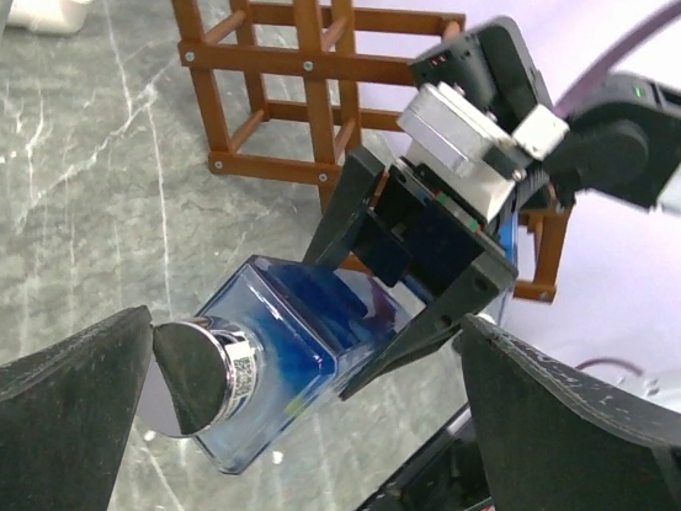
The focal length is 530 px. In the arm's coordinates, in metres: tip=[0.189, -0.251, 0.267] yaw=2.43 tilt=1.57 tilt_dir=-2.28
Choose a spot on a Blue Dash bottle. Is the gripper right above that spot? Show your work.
Blue Dash bottle: pixel (294, 323)
Where the gripper would land: (259, 353)
Gap right in the image: about 0.013 m
Gap up in the image: about 0.018 m
Image right, in the arm's axes = (cos(yaw), sin(yaw)) = (cos(2.43), sin(2.43)) = (-0.757, 0.653)
Image up, in the arm's axes = (-sin(yaw), cos(yaw)) = (-0.653, -0.757)
Move = gap right * image right + gap up * image up = 0.013 * (-0.757, 0.653) + 0.018 * (-0.653, -0.757) = (-0.022, -0.005) m
New position = tip + move = (0.189, -0.251) + (-0.022, -0.005) = (0.167, -0.256) m
Length of the move = sqrt((-0.022)^2 + (-0.005)^2) = 0.023 m
Lined up (within 0.02 m)? 0.023 >= 0.02, so no
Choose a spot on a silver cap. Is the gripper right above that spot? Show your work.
Silver cap: pixel (200, 384)
Where the gripper would land: (259, 353)
Gap right in the image: about -0.017 m
Gap up in the image: about -0.014 m
Image right, in the arm's axes = (cos(yaw), sin(yaw)) = (cos(2.43), sin(2.43)) = (-0.757, 0.653)
Image up, in the arm's axes = (-sin(yaw), cos(yaw)) = (-0.653, -0.757)
Move = gap right * image right + gap up * image up = -0.017 * (-0.757, 0.653) + (-0.014) * (-0.653, -0.757) = (0.022, -0.001) m
New position = tip + move = (0.189, -0.251) + (0.022, -0.001) = (0.211, -0.252) m
Length of the move = sqrt(0.022^2 + (-0.001)^2) = 0.022 m
Lined up (within 0.02 m)? 0.022 >= 0.02, so no
